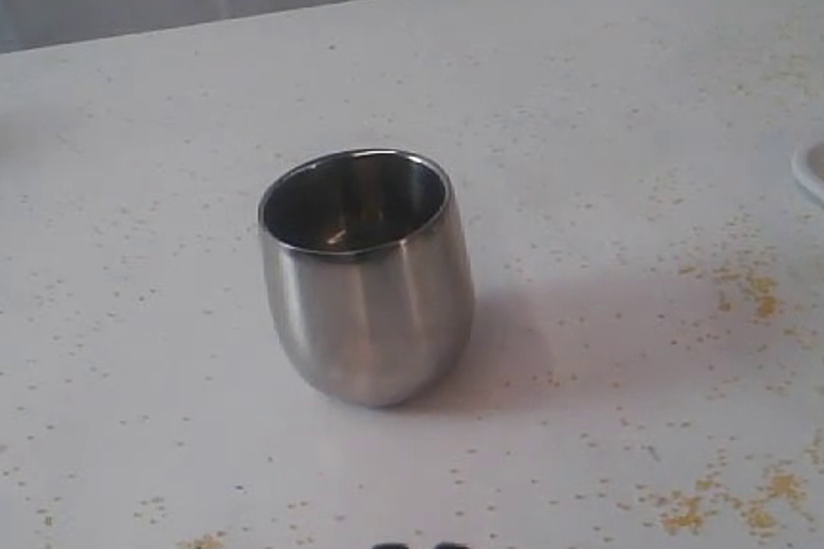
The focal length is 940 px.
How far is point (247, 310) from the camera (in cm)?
40.8
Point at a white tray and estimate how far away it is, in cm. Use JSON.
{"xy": [815, 157], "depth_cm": 44.0}
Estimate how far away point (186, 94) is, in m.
0.588
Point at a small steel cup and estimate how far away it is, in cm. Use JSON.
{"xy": [368, 280], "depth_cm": 30.6}
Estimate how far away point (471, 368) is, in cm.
36.3
